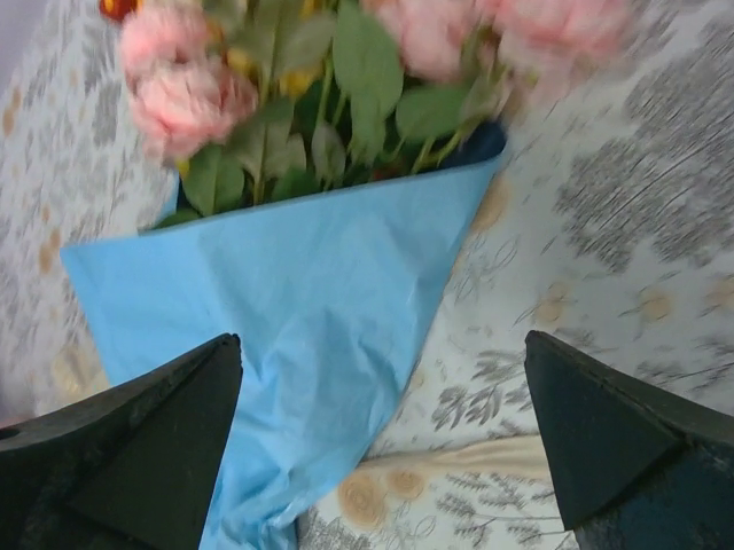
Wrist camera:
Q1. To measure how far the peach bloom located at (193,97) is from the gripper, holding the tape's zero end at the peach bloom, which way would the tape run as seen from the camera, left or right?
A1. right

Q2. If this photo were mirrored left to right, would the peach bloom end up on the right half?
A2. yes

